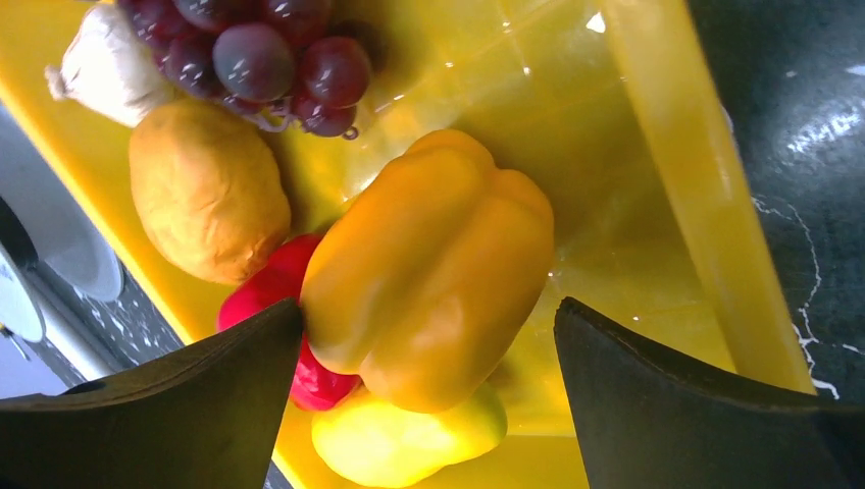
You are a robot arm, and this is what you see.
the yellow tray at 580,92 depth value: 13.6 centimetres
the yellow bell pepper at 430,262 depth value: 12.4 centimetres
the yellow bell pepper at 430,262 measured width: 6.2 centimetres
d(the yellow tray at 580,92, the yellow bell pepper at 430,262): 7.0 centimetres
